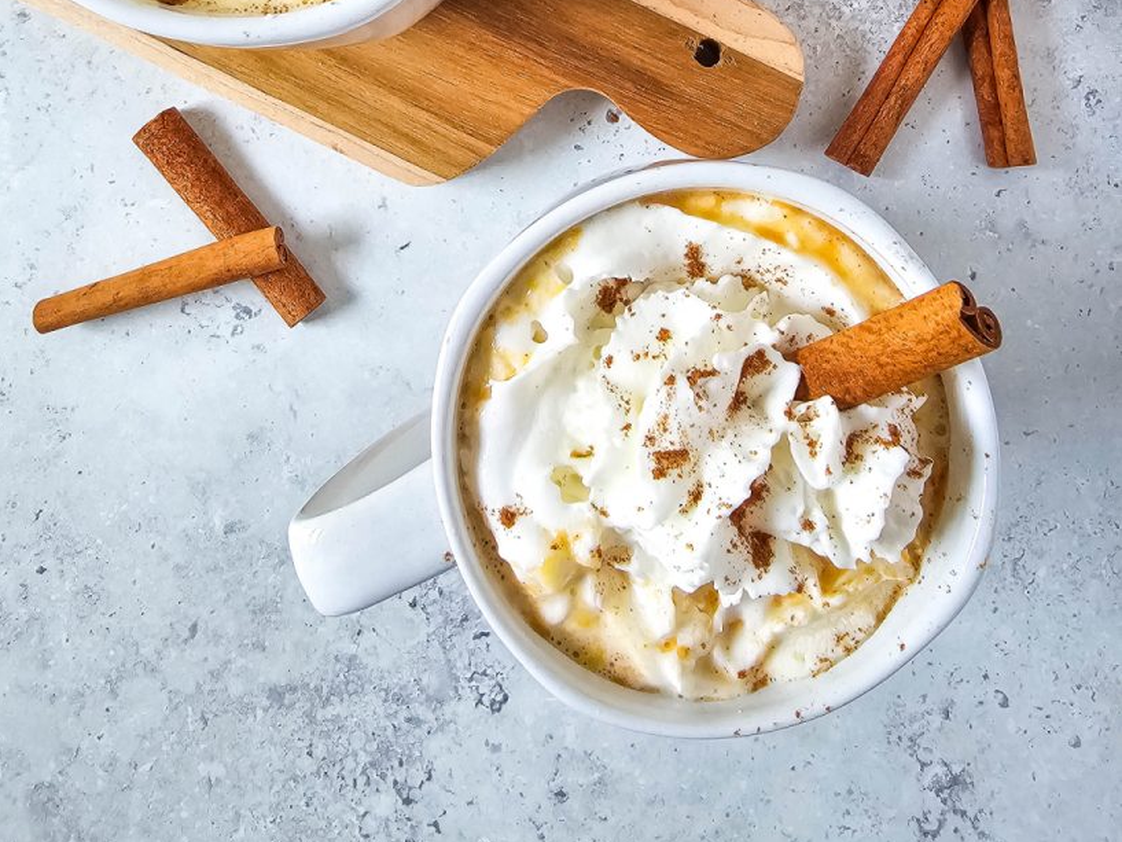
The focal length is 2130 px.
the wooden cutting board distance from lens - 19.7 inches
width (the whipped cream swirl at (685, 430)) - 3.6 inches
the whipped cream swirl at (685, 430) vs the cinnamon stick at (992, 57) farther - the cinnamon stick
